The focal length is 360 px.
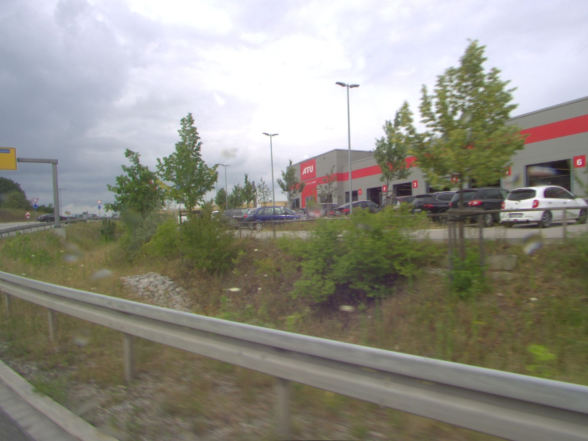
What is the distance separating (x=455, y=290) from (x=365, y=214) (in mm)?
3168

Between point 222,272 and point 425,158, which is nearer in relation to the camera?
point 425,158

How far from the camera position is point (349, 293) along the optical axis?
9557mm

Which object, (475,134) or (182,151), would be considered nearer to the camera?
(475,134)

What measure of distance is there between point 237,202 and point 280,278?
3636cm

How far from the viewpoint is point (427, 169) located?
8.56m

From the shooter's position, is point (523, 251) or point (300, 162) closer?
point (523, 251)

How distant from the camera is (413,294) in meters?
8.35

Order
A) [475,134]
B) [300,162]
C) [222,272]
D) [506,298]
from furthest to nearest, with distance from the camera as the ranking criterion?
[300,162]
[222,272]
[506,298]
[475,134]

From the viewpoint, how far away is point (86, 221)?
53294 millimetres

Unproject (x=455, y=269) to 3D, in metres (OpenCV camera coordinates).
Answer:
(3.75, 1.10, 8.14)

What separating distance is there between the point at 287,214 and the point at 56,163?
27948mm

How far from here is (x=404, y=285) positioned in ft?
29.4

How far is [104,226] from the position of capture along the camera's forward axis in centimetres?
4965

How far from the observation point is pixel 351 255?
9235 mm

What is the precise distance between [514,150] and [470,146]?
1.05 metres

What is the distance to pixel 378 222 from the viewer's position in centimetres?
957

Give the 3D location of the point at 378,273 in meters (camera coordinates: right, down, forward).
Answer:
(2.09, 1.26, 8.75)

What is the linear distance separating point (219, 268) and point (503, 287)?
880 cm

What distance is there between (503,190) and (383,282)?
2210cm

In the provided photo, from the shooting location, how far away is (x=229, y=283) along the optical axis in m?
12.5

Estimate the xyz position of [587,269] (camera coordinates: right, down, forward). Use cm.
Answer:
(620, 99, 722)

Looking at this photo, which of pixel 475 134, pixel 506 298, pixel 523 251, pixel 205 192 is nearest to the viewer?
pixel 475 134
